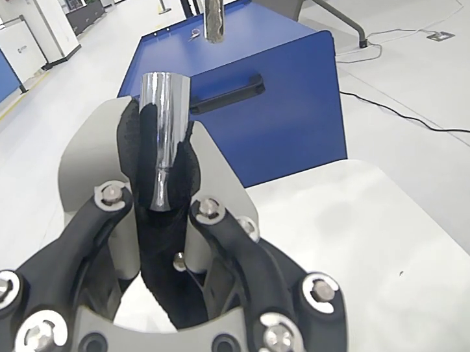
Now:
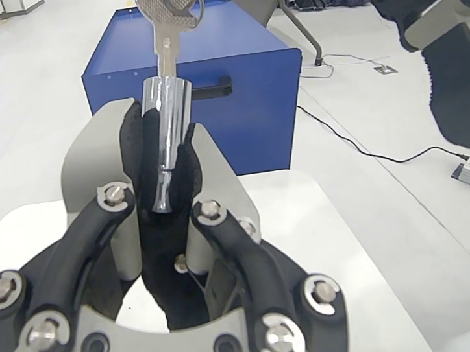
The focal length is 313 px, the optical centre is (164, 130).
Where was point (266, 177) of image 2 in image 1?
[321, 171]
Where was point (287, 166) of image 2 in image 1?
[344, 156]
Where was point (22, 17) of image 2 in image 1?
[63, 64]
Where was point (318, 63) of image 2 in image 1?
[363, 44]
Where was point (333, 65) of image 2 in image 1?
[380, 43]
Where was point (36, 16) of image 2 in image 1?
[76, 60]
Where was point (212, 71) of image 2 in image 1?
[241, 72]
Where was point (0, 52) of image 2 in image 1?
[49, 99]
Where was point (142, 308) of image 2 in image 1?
hidden
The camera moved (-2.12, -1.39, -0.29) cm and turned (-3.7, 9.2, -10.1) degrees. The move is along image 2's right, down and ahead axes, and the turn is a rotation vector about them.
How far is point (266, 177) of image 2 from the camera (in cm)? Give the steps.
Same point in image 1: (321, 171)
Lens distortion: small
Corrected for the turn = (321, 171) rotated by (3.7, -9.2, 10.1) degrees = (255, 170)
Shift in x = 255 - 266 = -11 px
Pixels from centre = 255 - 164 = 91 px
Depth = (focal length * move right - pixels from centre * move ahead) / shift = (313 * (-2.12) - 91 * (-0.29)) / (-11) = (-663.56 - (-26.39)) / (-11) = -637.17 / (-11) = 57.9 cm
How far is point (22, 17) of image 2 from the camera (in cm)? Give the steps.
Same point in image 1: (63, 64)
Lens distortion: small
Corrected for the turn = (63, 64) rotated by (3.7, -9.2, 10.1) degrees = (18, 15)
Shift in x = 18 - 22 = -4 px, too small to triangulate
Depth ≈ 582.9 cm
